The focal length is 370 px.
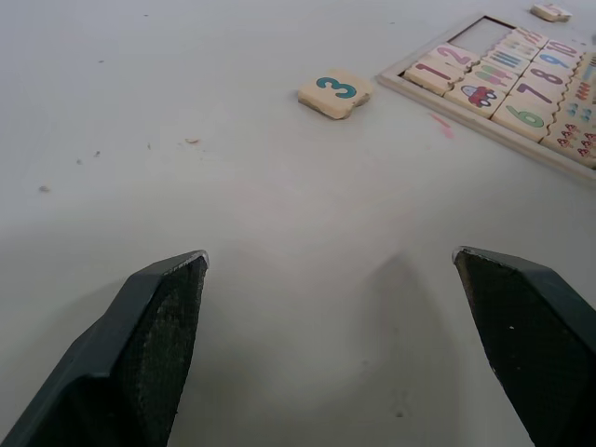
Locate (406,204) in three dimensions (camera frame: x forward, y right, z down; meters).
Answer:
(0.139, 0.041, -0.007)

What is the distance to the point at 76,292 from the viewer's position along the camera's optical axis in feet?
0.309

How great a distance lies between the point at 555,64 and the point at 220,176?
0.870ft

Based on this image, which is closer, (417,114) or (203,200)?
(203,200)

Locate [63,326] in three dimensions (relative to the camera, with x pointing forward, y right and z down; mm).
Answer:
(88, -57, 25)

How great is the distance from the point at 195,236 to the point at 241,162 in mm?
39

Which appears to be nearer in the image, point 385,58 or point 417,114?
point 417,114

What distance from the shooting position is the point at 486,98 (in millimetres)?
203

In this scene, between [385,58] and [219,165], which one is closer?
[219,165]

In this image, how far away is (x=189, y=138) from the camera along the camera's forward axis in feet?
0.467

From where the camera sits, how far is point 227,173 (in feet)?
0.436

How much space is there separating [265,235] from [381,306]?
0.136 feet

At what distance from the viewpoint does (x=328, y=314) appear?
0.103 meters

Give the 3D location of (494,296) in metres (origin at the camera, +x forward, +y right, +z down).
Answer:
(0.082, 0.045, 0.017)

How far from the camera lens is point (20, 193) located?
111 millimetres

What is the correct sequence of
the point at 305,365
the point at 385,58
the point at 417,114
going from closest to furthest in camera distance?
the point at 305,365 < the point at 417,114 < the point at 385,58

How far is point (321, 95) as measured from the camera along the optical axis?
0.575ft

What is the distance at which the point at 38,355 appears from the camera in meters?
0.083

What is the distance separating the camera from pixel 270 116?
0.528 ft

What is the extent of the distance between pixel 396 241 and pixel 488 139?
9.6 centimetres

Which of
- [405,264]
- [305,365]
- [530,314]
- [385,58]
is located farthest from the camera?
[385,58]

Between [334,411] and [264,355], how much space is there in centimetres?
2.1

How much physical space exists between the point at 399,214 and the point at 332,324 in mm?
53
